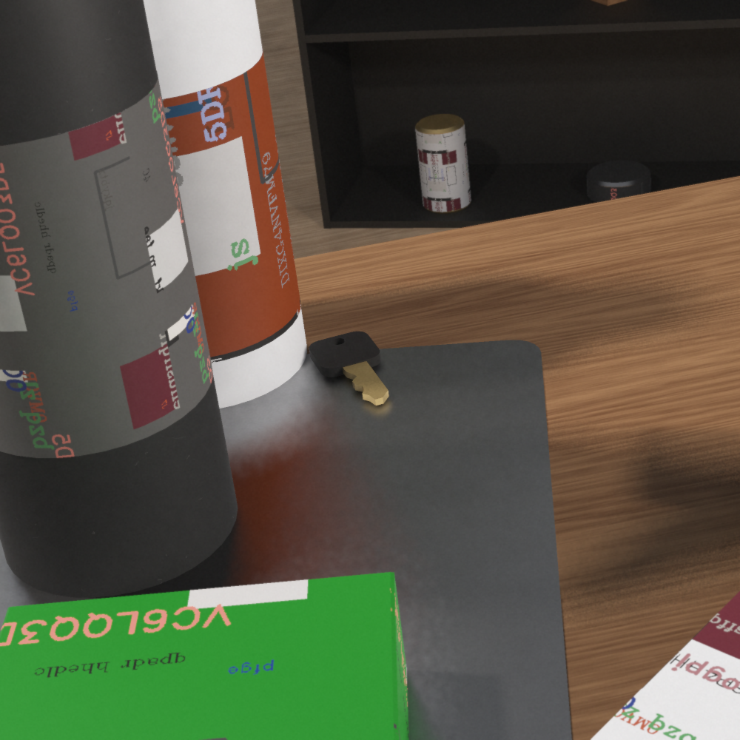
[request] Give the depth of the key at (351, 362) relative to the camera. In inches, please.
[reply] 17.6 in
[request] What's the camera's distance to the spot at pixel (118, 569) (inches)?
[reply] 14.3 in
[request] How much further from the camera does the spot at pixel (604, 418) appear to be than the spot at pixel (64, 610) (inches)?
[reply] 3.7 in
[request] Looking at this photo, would you say the spot at pixel (92, 161) is nearer to the camera than the spot at pixel (721, 100)?
[reply] Yes
[request] How far back from the lens is the spot at pixel (53, 738) (inches)?
[reply] 11.3 in
[request] I'd like the distance from the camera to the spot at pixel (262, 687). In inches, please.
[reply] 11.5 in
[request] Taking depth into account, what's the distance between the key at (351, 362) and the spot at pixel (92, 161) (inches)?
[reply] 5.7 in
